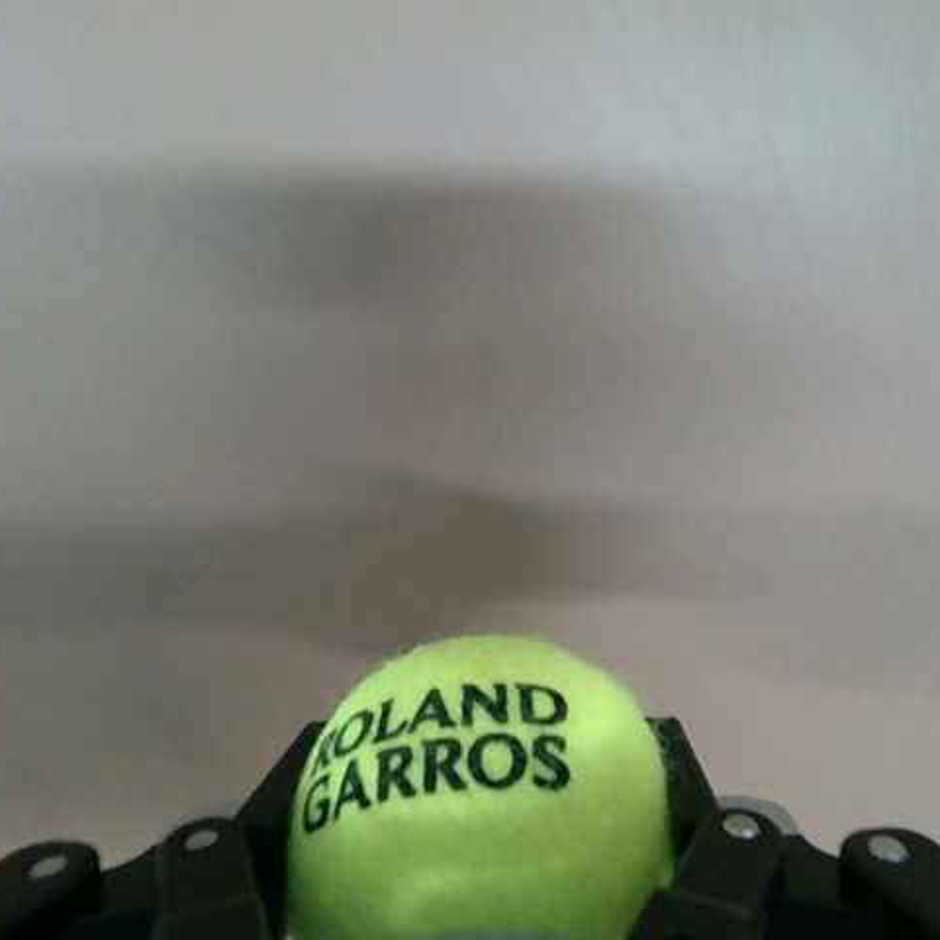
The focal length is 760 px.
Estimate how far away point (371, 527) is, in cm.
24.2
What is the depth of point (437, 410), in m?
0.227
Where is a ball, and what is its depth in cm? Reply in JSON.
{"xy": [484, 794], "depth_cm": 10.4}
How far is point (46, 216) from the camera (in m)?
0.211
